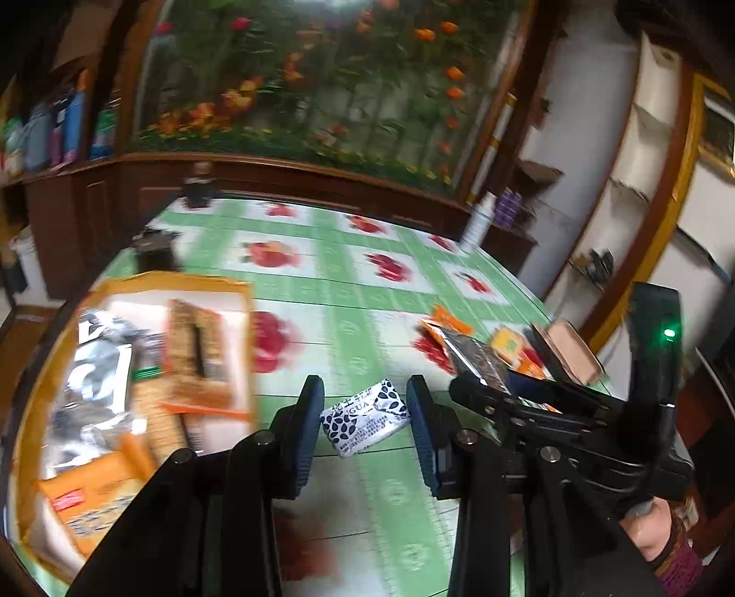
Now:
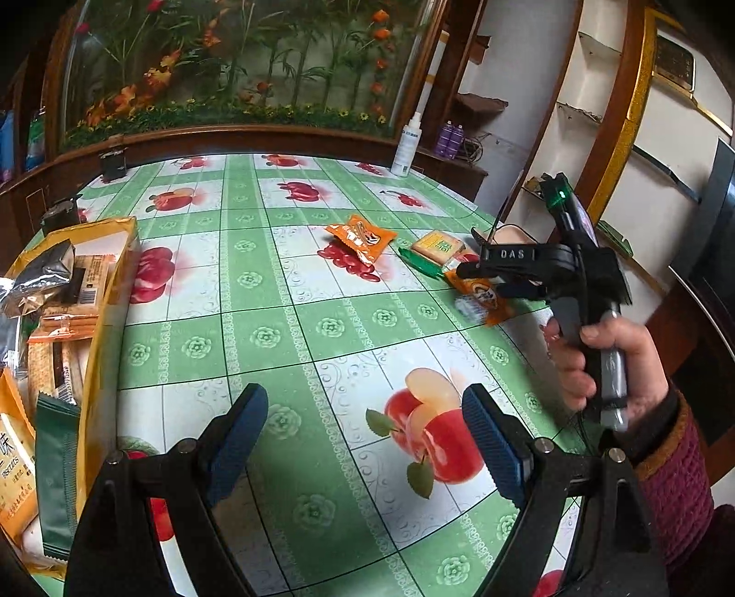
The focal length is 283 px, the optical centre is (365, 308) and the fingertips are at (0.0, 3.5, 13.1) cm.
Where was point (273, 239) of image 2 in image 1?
[372, 324]
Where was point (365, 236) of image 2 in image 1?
[449, 330]
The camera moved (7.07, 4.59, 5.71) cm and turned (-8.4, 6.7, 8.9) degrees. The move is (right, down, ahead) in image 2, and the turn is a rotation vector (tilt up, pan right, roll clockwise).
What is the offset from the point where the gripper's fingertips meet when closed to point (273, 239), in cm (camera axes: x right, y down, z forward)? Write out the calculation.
Match in image 1: (372, 324)
Lens distortion: too large to triangulate
Depth by eye ≈ 29.9 cm
Right of the camera ≈ -10.3 cm
Down from the camera ≈ -7.8 cm
From the fingertips = (right, down, depth) - fingertips = (-10.3, -7.8, 29.9) - (0.0, 3.5, 13.1) = (-10.3, -11.3, 16.8) cm
Between the fingers? no
